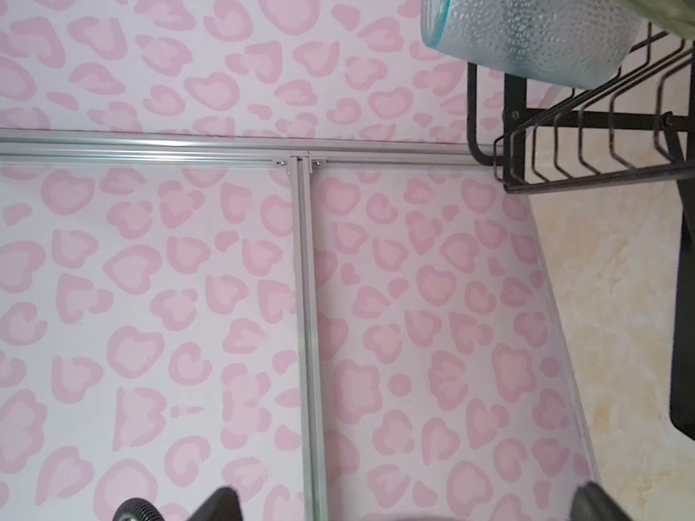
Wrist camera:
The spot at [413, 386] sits 66 cm from the camera.
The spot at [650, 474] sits 46 cm from the camera.
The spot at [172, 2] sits 54 cm from the camera.
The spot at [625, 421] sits 50 cm from the camera.
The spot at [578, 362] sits 59 cm from the camera.
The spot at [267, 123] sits 72 cm from the camera.
